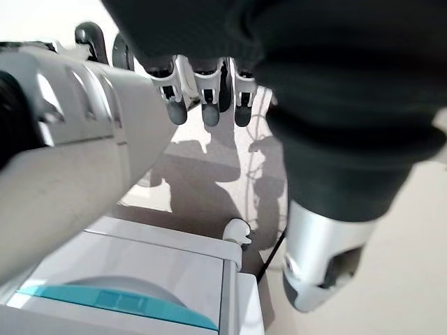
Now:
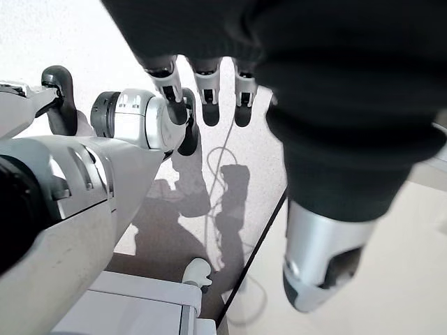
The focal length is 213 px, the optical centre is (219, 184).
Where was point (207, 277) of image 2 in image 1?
[247, 236]
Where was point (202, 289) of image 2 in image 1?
[242, 246]
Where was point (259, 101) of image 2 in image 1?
hidden
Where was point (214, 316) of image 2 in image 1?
[255, 272]
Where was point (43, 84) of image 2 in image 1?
[77, 42]
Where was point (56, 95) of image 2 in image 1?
[90, 53]
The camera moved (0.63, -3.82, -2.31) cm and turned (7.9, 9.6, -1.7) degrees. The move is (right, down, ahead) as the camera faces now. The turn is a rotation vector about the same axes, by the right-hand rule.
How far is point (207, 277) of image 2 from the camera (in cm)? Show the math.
Same point in image 1: (247, 236)
Lens distortion: small
Corrected for the turn = (247, 236) rotated by (-7.9, -9.6, 1.7) degrees = (209, 268)
Disparity in y = 268 − 277 = -9 px, too small to triangulate
Depth by eye ≈ 82.3 cm
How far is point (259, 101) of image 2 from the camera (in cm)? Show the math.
Same point in image 1: hidden, so can't triangulate
Depth by eye ≈ 66.5 cm
